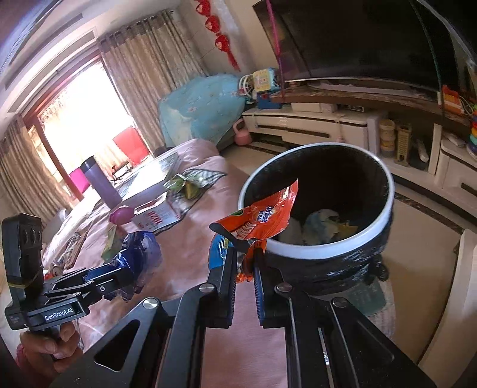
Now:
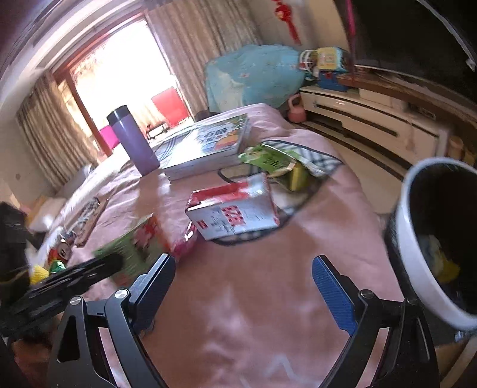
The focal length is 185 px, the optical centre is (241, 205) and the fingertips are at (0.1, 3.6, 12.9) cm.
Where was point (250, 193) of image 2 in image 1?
[158, 203]
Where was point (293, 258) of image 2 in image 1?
[183, 233]
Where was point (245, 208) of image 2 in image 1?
[159, 211]
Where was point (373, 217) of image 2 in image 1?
[230, 203]
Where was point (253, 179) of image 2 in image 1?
[162, 195]
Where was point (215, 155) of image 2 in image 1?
[153, 186]
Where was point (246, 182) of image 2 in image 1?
[159, 198]
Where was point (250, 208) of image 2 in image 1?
[161, 211]
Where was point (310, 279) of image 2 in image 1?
[189, 240]
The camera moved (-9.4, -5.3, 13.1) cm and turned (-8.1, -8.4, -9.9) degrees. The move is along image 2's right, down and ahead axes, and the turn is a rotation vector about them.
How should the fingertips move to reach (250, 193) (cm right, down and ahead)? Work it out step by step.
Same point in image 1: (158, 203)
Lens distortion: too large to triangulate
Depth by eye: about 15.9 cm
Right of the camera = (x - centre x) * depth / focal length = (250 - 241) * 15.9 / 185 = 0.8 cm
Down from the camera = (y - centre y) * depth / focal length = (193 - 205) * 15.9 / 185 = -1.0 cm
From the fingertips = (right, down, depth) - fingertips = (0.8, -1.0, 15.9) - (0.1, 3.6, 12.9) = (0.7, -4.6, 3.0) cm
If I closed now, would that point be between the fingertips? no
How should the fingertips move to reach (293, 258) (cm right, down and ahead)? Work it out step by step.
Same point in image 1: (183, 233)
Lens distortion: too large to triangulate
Depth by eye: about 14.5 cm
Right of the camera: about 4.3 cm
Down from the camera: about 4.4 cm
From the fingertips = (right, down, depth) - fingertips = (4.3, 4.4, 14.5) - (0.1, 3.6, 12.9) = (4.2, 0.8, 1.6) cm
If I closed now, would that point be between the fingertips? maybe
